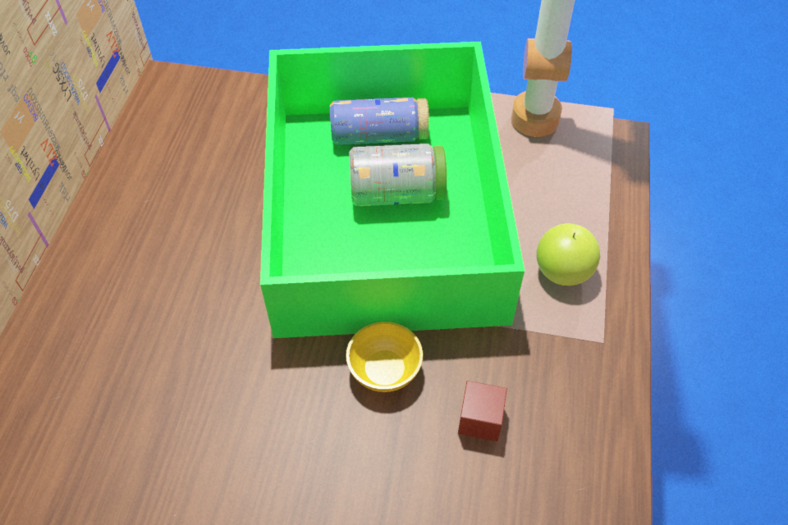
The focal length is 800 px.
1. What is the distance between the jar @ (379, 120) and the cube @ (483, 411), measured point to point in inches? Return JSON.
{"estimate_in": 18.1}
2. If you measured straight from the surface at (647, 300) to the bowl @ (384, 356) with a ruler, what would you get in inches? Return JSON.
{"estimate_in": 13.7}
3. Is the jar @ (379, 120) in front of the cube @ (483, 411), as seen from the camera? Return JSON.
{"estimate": false}
